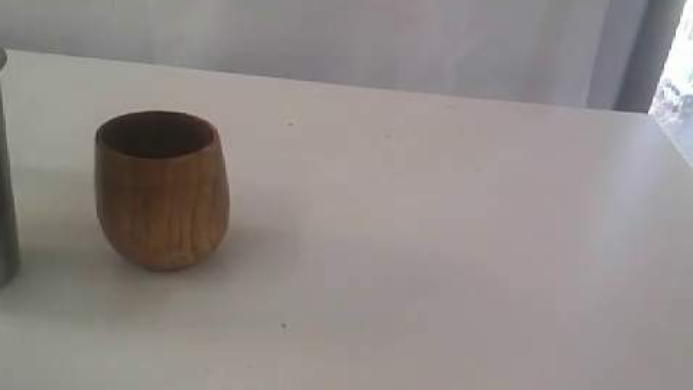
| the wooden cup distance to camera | 41.1 cm |
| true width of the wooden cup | 7.9 cm |
